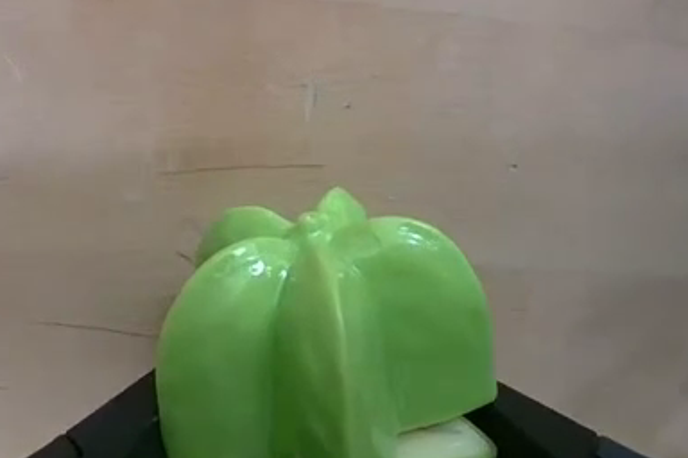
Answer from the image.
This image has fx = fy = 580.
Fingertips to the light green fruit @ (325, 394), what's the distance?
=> 1.4 inches.
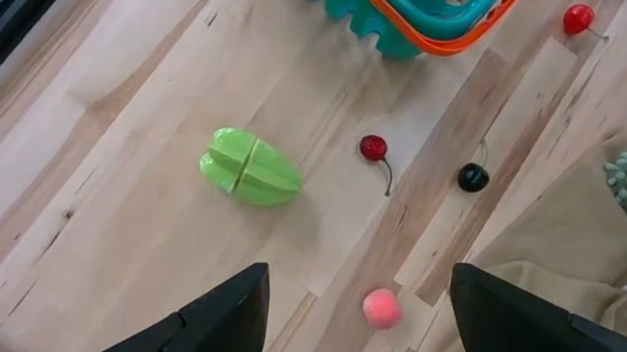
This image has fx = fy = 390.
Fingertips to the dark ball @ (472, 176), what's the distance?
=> 10.3 inches.
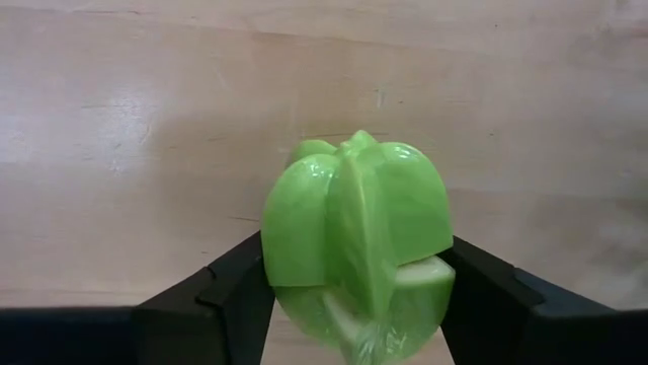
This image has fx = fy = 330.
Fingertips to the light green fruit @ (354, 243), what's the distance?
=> 1.3 inches.
